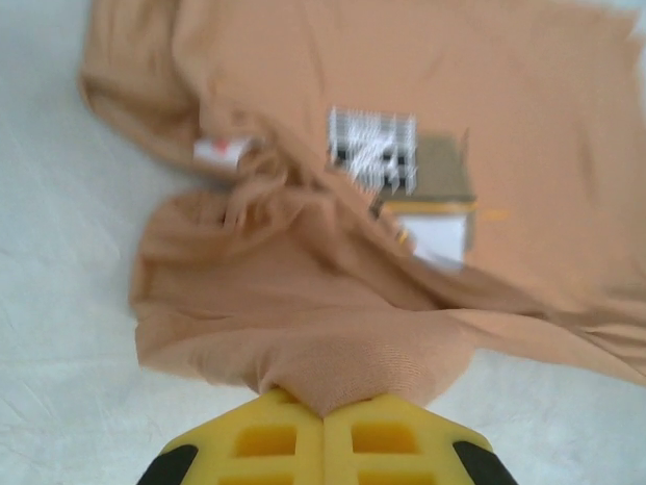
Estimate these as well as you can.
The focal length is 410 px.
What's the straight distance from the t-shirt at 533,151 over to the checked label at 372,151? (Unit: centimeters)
Around 17.7 cm, point to point.

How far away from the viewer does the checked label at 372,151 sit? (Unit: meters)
Its depth is about 0.303 m.

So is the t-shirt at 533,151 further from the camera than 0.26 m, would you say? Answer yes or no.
yes

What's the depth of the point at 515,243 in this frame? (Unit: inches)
13.9 in or so.

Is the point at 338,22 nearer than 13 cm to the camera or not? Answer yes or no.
no

